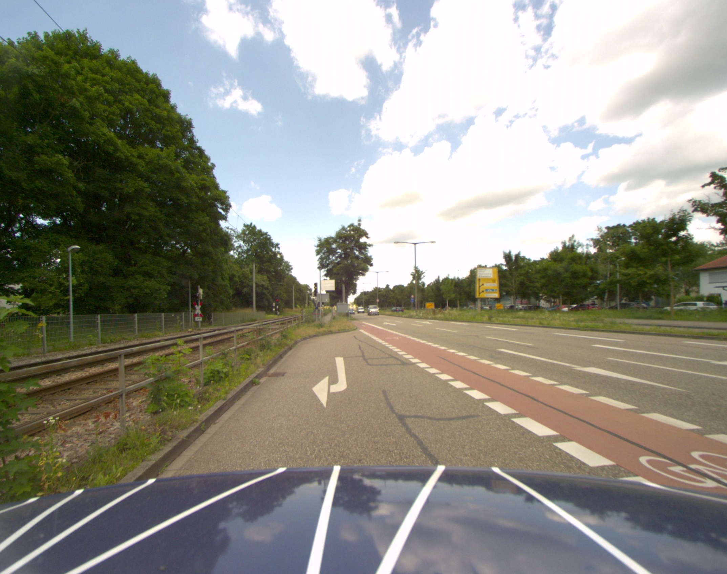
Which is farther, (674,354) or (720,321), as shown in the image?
(720,321)

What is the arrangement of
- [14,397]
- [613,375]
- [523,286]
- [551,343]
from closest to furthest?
1. [14,397]
2. [613,375]
3. [551,343]
4. [523,286]

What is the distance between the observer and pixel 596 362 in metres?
8.43

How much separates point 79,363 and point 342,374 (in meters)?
8.68

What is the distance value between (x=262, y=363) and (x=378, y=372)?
3.01 metres

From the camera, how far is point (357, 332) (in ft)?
66.5

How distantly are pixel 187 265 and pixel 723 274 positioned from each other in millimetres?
69307

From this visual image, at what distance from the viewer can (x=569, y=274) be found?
34.5m

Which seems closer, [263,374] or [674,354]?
[263,374]

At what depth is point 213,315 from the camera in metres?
29.8

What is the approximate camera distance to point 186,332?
20.3 metres

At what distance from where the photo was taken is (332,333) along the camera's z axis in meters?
18.3

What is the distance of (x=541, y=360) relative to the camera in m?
8.90

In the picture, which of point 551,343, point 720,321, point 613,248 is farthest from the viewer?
point 613,248

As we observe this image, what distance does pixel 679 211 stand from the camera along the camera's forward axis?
82.7ft

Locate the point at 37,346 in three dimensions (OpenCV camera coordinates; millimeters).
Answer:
(-11389, 2026, 9693)

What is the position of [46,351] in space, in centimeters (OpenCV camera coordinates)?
(-1151, 232, 1008)

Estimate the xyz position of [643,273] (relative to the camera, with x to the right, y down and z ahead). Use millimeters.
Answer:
(20323, -888, 24568)

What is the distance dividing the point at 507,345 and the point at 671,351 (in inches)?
172

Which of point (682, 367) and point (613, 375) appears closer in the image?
point (613, 375)

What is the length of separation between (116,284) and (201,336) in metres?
6.52

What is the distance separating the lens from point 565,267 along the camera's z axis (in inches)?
1458

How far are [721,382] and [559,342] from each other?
251 inches
